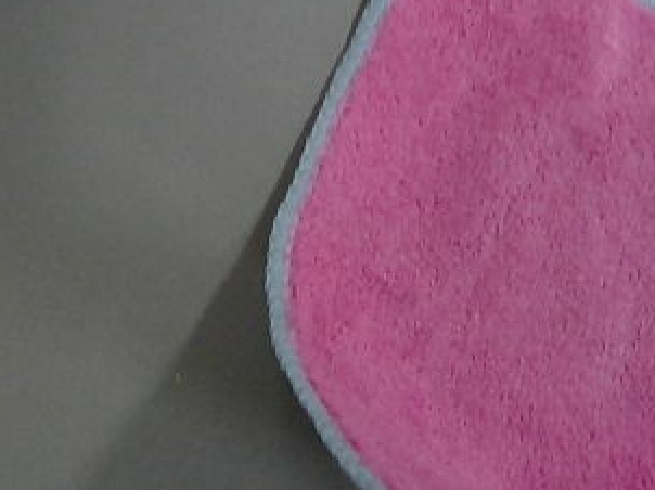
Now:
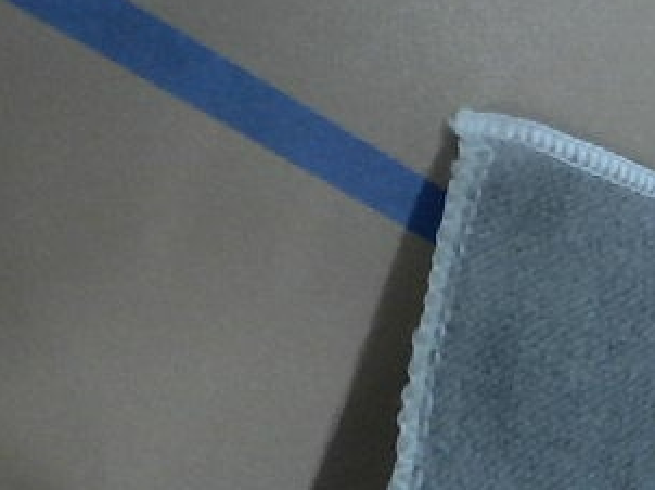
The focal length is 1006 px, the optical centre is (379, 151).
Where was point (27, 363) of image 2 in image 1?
out of view
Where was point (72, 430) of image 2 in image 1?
out of view
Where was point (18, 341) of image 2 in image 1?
out of view
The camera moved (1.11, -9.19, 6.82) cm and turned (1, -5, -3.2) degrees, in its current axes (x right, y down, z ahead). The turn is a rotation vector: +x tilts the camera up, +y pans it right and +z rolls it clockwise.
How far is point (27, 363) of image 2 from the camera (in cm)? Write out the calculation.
Same point in image 1: out of view, so can't triangulate
Estimated depth ≈ 16.2 cm
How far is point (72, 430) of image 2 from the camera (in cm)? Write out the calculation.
Same point in image 1: out of view, so can't triangulate
Estimated depth ≈ 16.5 cm
